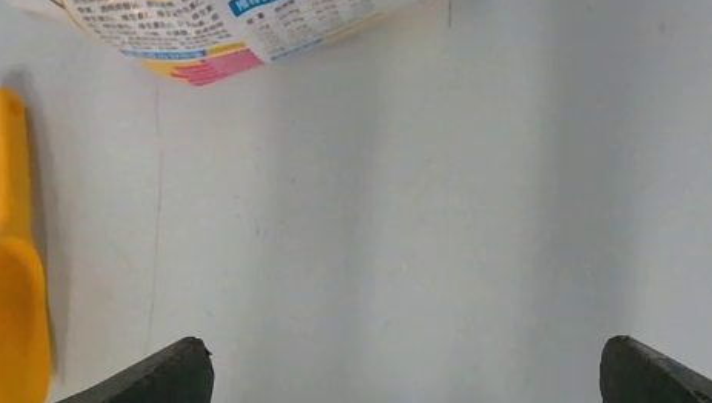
Query: Which is the more faraway one, point (568, 339) or point (638, 349)? Reply in plain English.
Result: Of point (568, 339) and point (638, 349), the one with the larger depth is point (568, 339).
Query: At what distance from the camera does point (74, 305) appear? Reply in plain English.
Result: The camera depth at point (74, 305) is 439 millimeters.
Query: Find the depth of point (540, 159). Reply in plain English.
Result: In camera coordinates, point (540, 159) has a depth of 416 millimeters.
Query: What depth would a depth sensor at the camera report for point (658, 200)? Reply in plain English.
Result: By my estimate, point (658, 200) is 398 millimeters from the camera.
